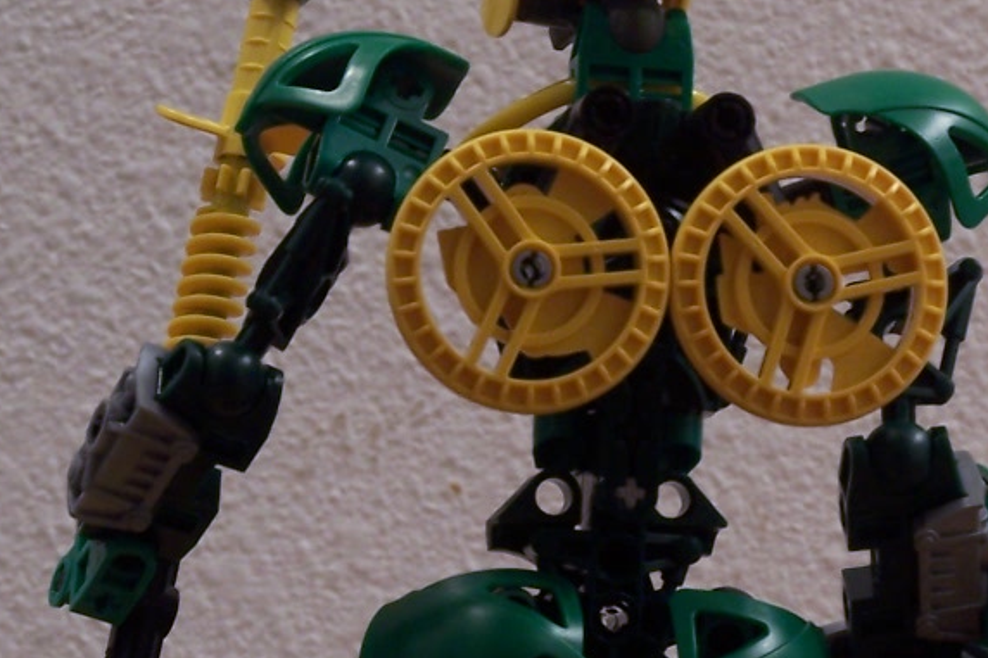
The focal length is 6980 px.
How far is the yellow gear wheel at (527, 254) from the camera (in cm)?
92.0
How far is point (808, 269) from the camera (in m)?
0.919
